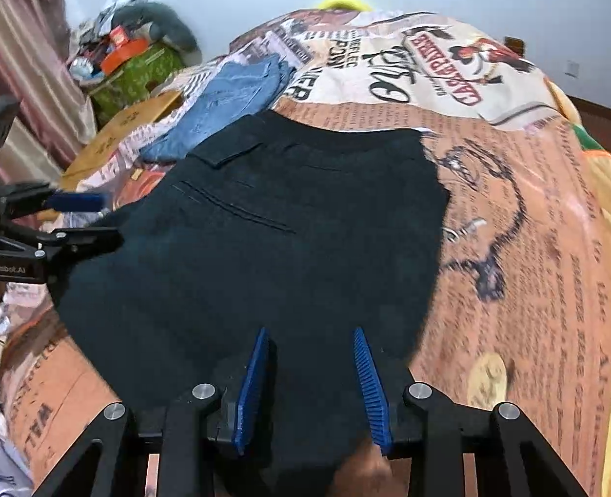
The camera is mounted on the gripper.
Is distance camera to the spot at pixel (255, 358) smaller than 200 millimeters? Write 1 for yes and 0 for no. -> 1
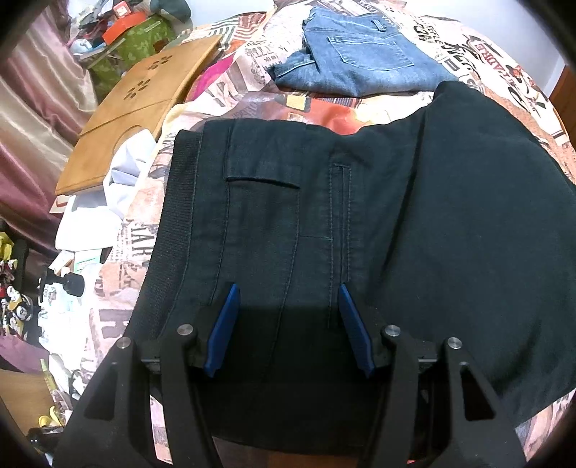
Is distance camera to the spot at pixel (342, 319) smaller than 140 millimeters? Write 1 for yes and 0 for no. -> 1
